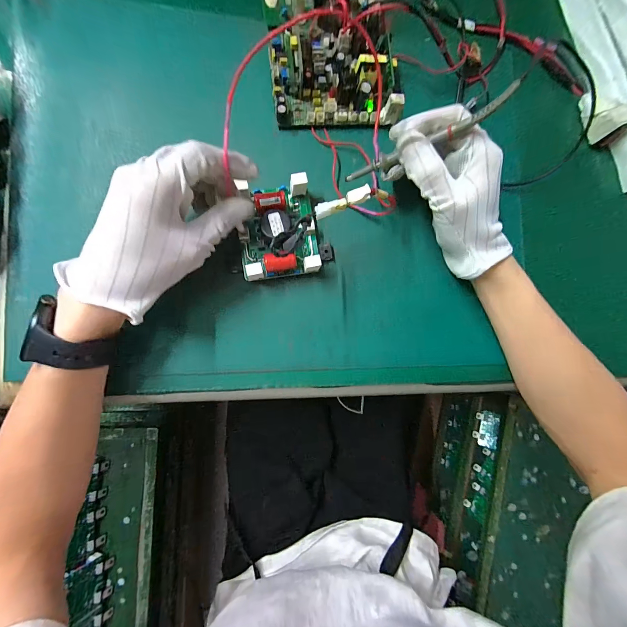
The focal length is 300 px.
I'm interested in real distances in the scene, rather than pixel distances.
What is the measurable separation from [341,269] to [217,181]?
0.136 meters

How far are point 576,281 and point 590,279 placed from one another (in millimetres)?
29

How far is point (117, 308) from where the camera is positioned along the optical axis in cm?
20.0

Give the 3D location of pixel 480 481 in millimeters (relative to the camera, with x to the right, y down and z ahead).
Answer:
(425, 426, 763)

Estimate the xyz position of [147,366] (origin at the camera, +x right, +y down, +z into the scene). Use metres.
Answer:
(-0.146, 0.047, 0.265)

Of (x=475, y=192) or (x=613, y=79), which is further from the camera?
(x=613, y=79)

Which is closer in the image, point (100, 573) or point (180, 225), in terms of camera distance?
point (180, 225)

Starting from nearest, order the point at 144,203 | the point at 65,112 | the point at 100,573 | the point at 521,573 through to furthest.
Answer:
1. the point at 144,203
2. the point at 65,112
3. the point at 100,573
4. the point at 521,573

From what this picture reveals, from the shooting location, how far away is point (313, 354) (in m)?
0.290

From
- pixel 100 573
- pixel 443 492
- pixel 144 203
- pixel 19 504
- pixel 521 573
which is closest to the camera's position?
pixel 144 203

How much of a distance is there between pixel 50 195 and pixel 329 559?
20.82 inches

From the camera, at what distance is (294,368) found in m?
0.287

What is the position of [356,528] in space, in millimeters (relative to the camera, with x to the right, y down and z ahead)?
(65, 324, 451)

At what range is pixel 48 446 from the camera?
0.231 metres

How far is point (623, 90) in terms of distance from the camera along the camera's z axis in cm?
34.3

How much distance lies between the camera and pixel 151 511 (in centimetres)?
57.4

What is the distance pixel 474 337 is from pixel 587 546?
187 mm

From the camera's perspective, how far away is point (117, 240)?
19.2 cm

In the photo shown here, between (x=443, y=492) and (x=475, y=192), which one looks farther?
(x=443, y=492)

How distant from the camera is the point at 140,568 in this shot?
0.560 metres

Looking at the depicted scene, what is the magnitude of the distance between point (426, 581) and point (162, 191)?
1.925ft

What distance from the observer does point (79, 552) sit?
533 mm

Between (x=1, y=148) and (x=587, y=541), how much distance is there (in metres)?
0.605
